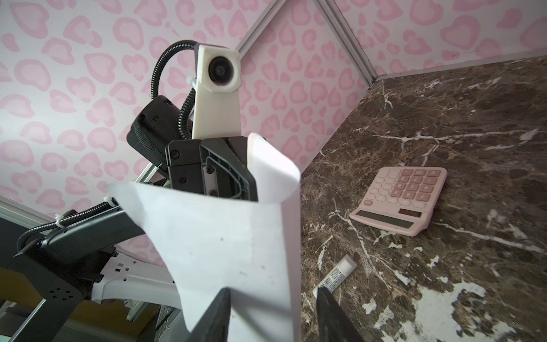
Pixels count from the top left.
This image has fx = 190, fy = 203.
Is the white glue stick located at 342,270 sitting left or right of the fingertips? My answer: right.
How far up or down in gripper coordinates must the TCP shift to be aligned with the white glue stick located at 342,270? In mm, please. Move 223 millimeters down.
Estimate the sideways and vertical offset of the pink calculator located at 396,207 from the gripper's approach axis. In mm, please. Go 225 millimeters right and 120 millimeters down.
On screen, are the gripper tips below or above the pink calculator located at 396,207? In the 2D image, the gripper tips are below the pink calculator located at 396,207.
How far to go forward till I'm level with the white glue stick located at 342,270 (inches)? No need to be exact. 7 inches.
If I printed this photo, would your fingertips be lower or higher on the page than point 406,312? In the photo, the fingertips appear higher than point 406,312.
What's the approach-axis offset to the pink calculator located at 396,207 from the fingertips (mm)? Close to 215 millimeters.
